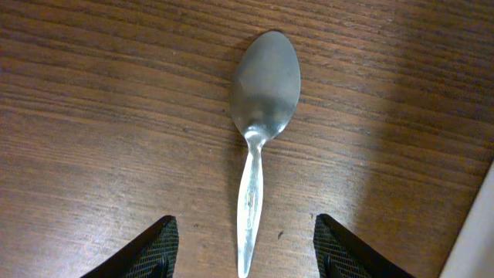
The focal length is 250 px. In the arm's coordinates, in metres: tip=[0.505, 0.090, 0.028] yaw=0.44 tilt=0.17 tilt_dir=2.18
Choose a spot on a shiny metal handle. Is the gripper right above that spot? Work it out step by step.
Shiny metal handle: at (249, 207)
Where the gripper would land: (247, 197)
Offset right in the image ≈ 0.002 m
Offset up in the image ≈ -0.005 m
Image right, in the arm's axes = (cos(yaw), sin(yaw)) = (cos(0.44), sin(0.44)) = (0.905, 0.426)
Image up, in the arm's axes = (-sin(yaw), cos(yaw)) = (-0.426, 0.905)
Move = offset right × image right + offset up × image up = 0.002 × (0.905, 0.426) + (-0.005) × (-0.426, 0.905) = (0.004, -0.004) m
Goal = tip + move = (0.505, 0.090) + (0.004, -0.004) = (0.509, 0.086) m
Distance to move = √(0.004² + (-0.004)²) = 0.006 m
Lined up (within 0.02 m)? 0.006 < 0.02, so yes
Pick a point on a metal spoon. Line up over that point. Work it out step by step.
Metal spoon: at (266, 80)
Where the gripper would land: (247, 197)
Offset right in the image ≈ 0.008 m
Offset up in the image ≈ 0.054 m
Image right, in the arm's axes = (cos(yaw), sin(yaw)) = (cos(0.44), sin(0.44)) = (0.905, 0.426)
Image up, in the arm's axes = (-sin(yaw), cos(yaw)) = (-0.426, 0.905)
Move = offset right × image right + offset up × image up = 0.008 × (0.905, 0.426) + 0.054 × (-0.426, 0.905) = (-0.016, 0.052) m
Goal = tip + move = (0.505, 0.090) + (-0.016, 0.052) = (0.489, 0.142) m
Distance to move = √((-0.016)² + 0.052²) = 0.054 m
Lined up already (within 0.02 m)? 0.054 ≥ 0.02, so no
